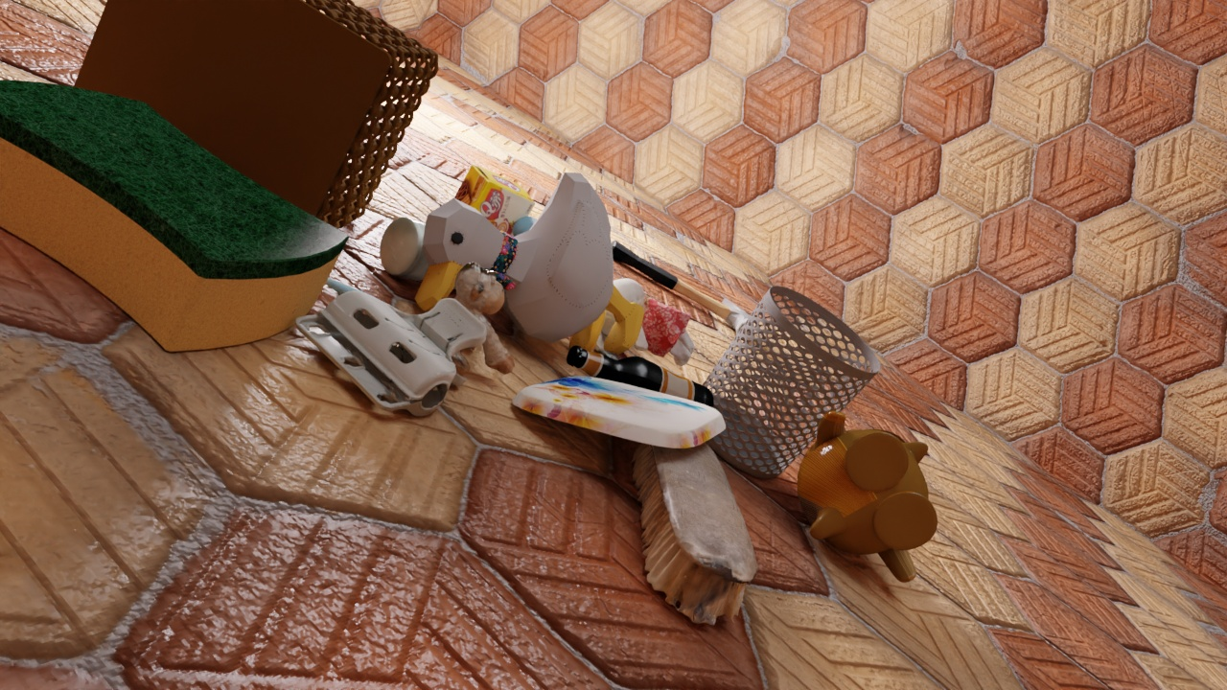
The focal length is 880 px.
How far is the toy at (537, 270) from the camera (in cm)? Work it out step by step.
Edge pixels: (418, 302), (631, 303)
Actual size across the view ~ 23.9 cm
Size in the image = sqrt((631 - 418)**2 + (303 - 302)**2) = 213 px
Depth = focal length * actual size / size in the image = 880 * 23.9 / 213 = 98.7 cm
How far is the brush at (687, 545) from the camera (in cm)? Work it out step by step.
Edge pixels: (687, 449), (707, 624)
Actual size across the view ~ 15.6 cm
Size in the image = sqrt((707 - 687)**2 + (624 - 449)**2) = 176 px
Depth = focal length * actual size / size in the image = 880 * 15.6 / 176 = 78.0 cm
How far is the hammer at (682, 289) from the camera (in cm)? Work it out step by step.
Edge pixels: (613, 245), (744, 322)
Actual size across the view ~ 30.5 cm
Size in the image = sqrt((744 - 613)**2 + (322 - 245)**2) = 152 px
Depth = focal length * actual size / size in the image = 880 * 30.5 / 152 = 176.6 cm
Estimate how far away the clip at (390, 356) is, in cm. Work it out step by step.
Edge pixels: (328, 279), (454, 382)
Actual size across the view ~ 13.7 cm
Size in the image = sqrt((454 - 328)**2 + (382 - 279)**2) = 163 px
Depth = focal length * actual size / size in the image = 880 * 13.7 / 163 = 74.0 cm
